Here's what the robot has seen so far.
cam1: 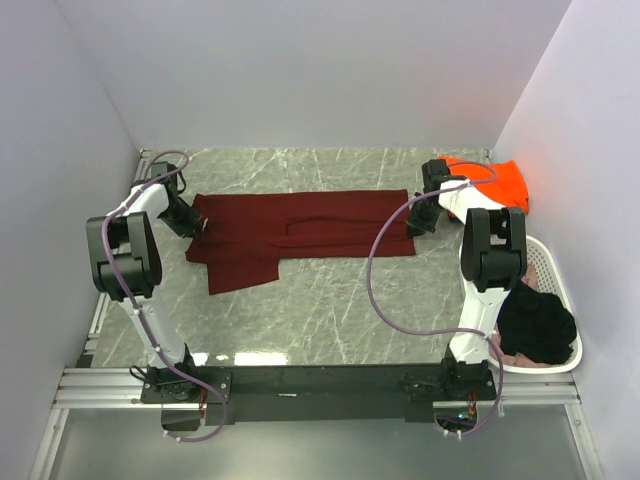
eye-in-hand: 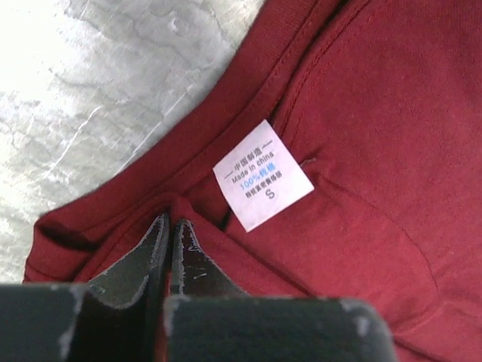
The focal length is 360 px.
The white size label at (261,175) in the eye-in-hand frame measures 3 centimeters across.
